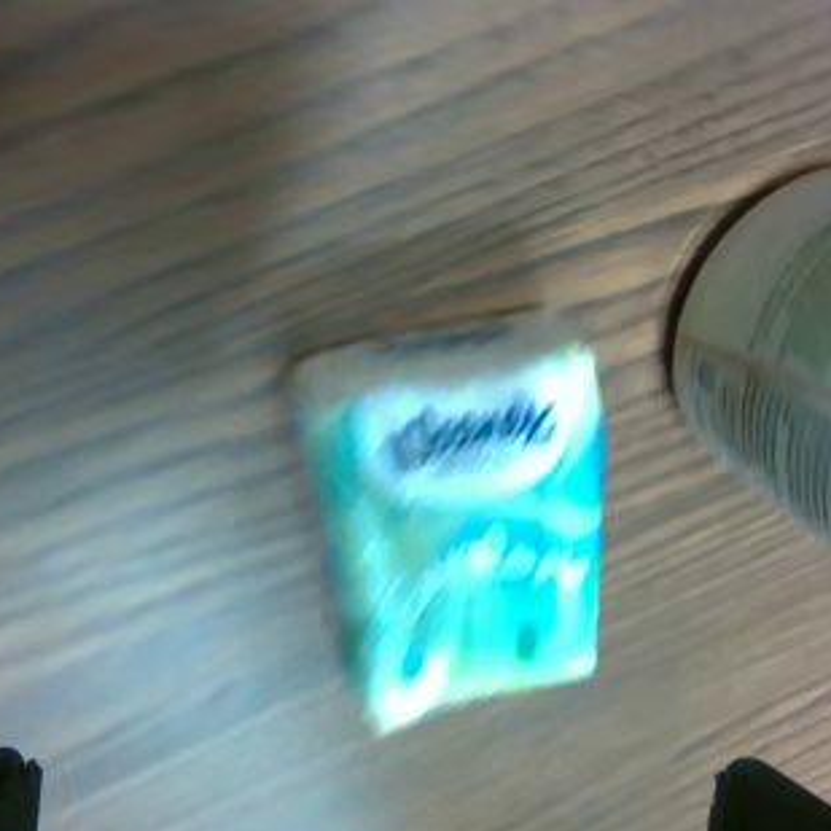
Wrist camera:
1. How much is the width of the teal packet at (450,415), in millimetres? Tell me briefly.
The span of the teal packet at (450,415) from edge to edge is 50 mm.
